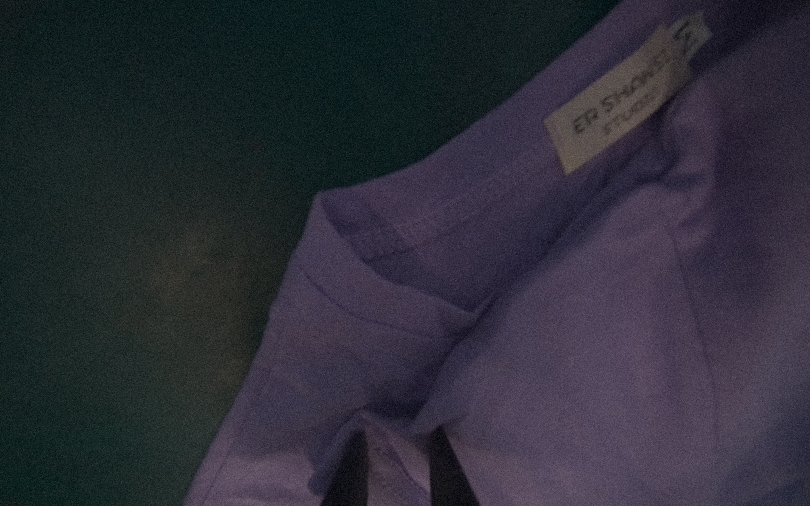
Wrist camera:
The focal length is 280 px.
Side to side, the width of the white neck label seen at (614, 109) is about 1.6 centimeters.
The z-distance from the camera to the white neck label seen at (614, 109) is 7.4 centimeters.
